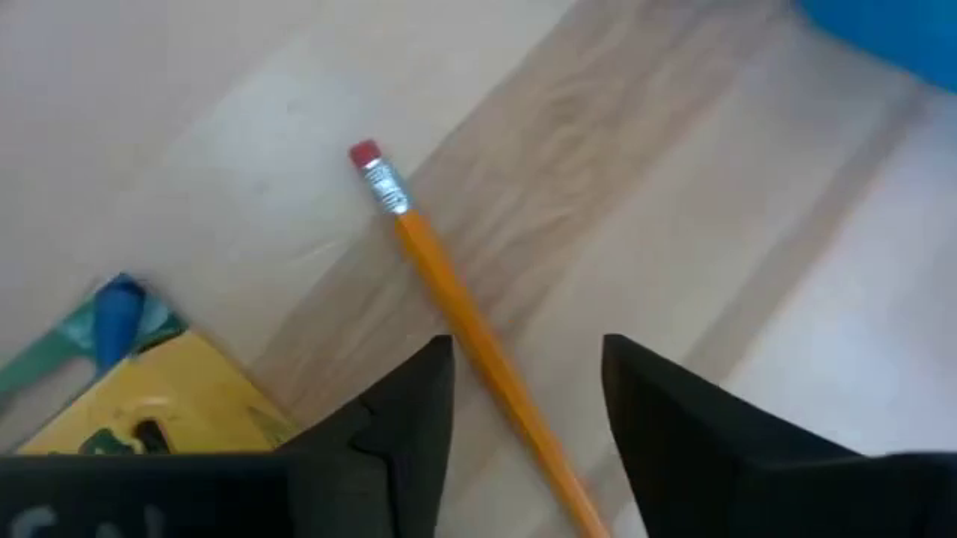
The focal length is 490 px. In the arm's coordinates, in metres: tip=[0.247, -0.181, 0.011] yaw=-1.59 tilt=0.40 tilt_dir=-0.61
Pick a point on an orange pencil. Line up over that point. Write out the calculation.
Orange pencil: at (416, 236)
Where the gripper would land: (506, 344)
Gap right in the picture ≈ -0.024 m
Gap up in the picture ≈ 0.028 m
Picture right, in the arm's axes = (cos(yaw), sin(yaw)) = (cos(-1.59), sin(-1.59)) = (-0.019, -1.000)
Picture up, in the arm's axes = (-sin(yaw), cos(yaw)) = (1.000, -0.019)
Move = gap right * picture right + gap up * picture up = -0.024 * (-0.019, -1.000) + 0.028 * (1.000, -0.019) = (0.028, 0.023) m
Goal = tip + move = (0.247, -0.181) + (0.028, 0.023) = (0.275, -0.158) m
Length of the move = sqrt(0.028^2 + 0.023^2) = 0.036 m
Lined up to begin with (within 0.02 m)? 0.036 >= 0.02, so no
